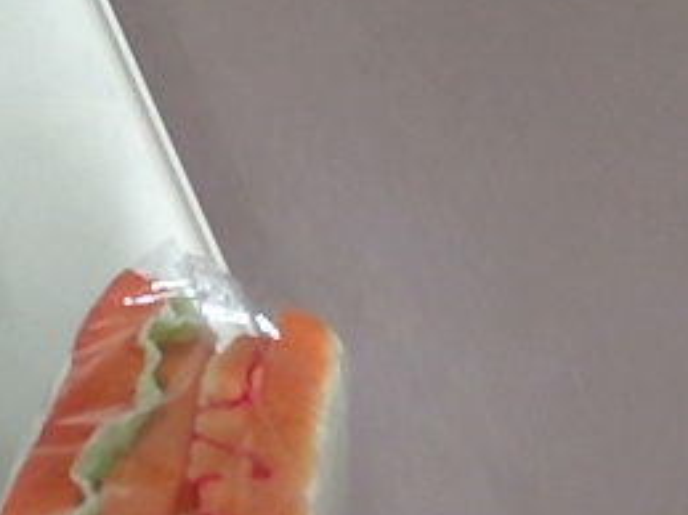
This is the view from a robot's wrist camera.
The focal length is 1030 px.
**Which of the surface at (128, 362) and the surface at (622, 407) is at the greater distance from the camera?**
My answer is the surface at (622, 407).

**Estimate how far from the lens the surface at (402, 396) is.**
The depth is 42.8 centimeters.

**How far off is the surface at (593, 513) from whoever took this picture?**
Roughly 43.9 centimeters.

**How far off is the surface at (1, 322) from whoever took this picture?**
The surface at (1, 322) sits about 40.3 centimeters away.

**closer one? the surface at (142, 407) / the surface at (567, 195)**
The surface at (142, 407).

